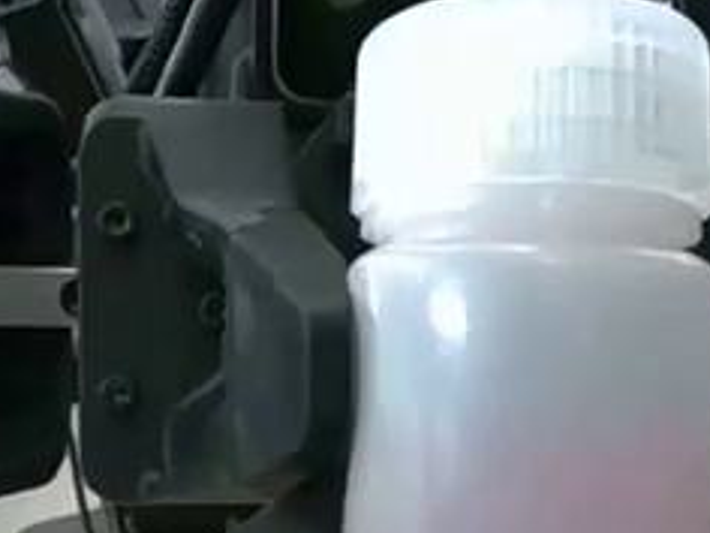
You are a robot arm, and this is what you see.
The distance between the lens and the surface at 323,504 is 0.09 meters.
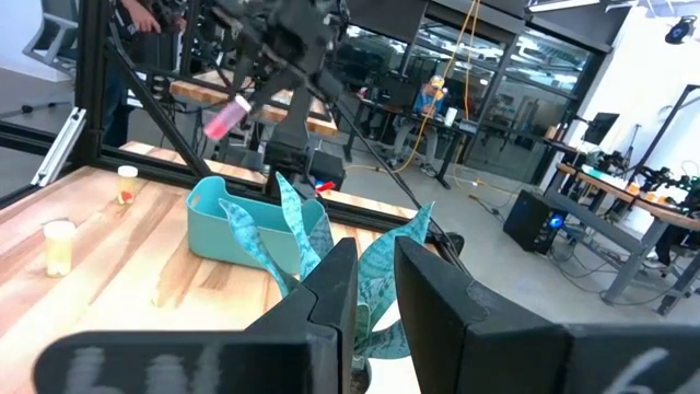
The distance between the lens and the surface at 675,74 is 4.01 meters.
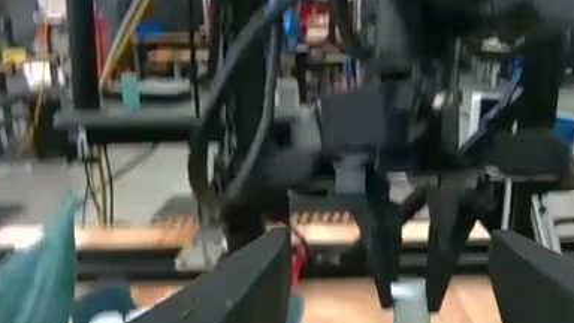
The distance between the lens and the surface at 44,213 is 3.04 meters.
